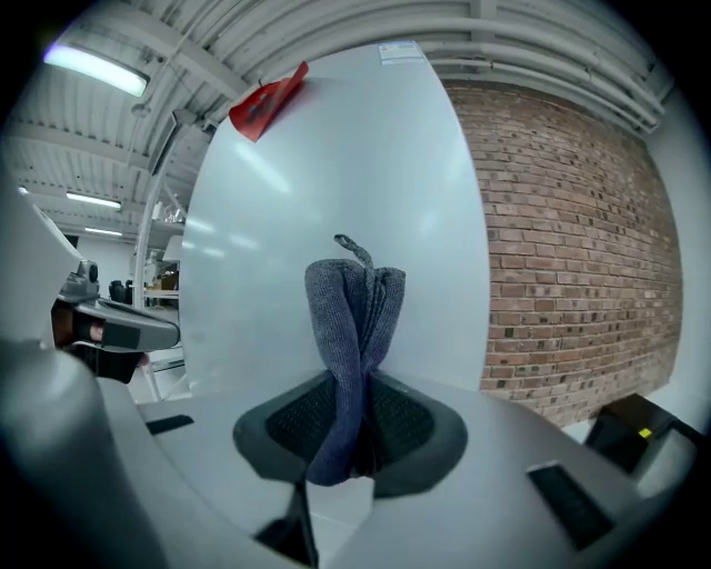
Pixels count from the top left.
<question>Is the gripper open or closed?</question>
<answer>The gripper is closed on something it is holding.</answer>
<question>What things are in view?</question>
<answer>In view are a dark blue-grey cloth in a gripper, a white panel or table, a red item, a wall, ceiling lights, shelving and part of another machine.</answer>
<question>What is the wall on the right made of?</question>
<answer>The wall on the right seems to be made of brick.</answer>
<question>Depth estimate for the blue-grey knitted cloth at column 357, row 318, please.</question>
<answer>10.4cm</answer>
